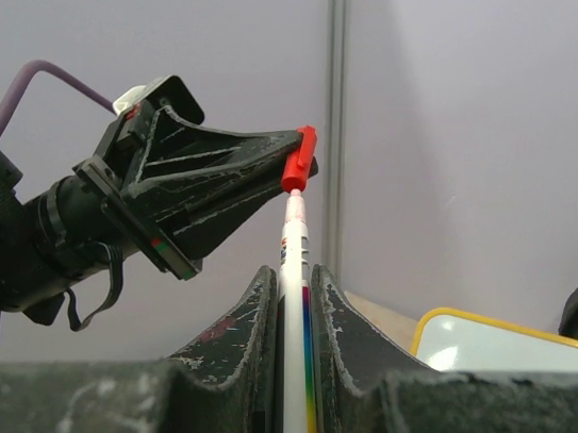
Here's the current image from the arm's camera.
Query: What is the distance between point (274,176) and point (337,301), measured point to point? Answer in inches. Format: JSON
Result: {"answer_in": 4.8}
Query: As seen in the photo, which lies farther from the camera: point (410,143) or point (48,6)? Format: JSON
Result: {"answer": "point (410,143)"}
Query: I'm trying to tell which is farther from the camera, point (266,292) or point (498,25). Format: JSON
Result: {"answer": "point (498,25)"}
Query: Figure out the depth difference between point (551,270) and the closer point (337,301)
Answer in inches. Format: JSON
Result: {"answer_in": 23.0}
